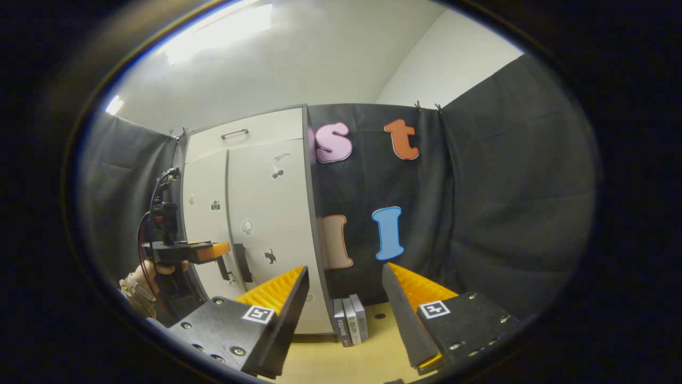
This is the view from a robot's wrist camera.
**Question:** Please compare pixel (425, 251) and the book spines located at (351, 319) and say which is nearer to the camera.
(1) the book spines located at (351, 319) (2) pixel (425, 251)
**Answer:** (1)

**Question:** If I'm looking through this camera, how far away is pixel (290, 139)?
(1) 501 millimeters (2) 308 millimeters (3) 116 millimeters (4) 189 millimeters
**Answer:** (1)

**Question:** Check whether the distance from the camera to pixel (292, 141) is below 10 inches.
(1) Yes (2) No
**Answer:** (2)

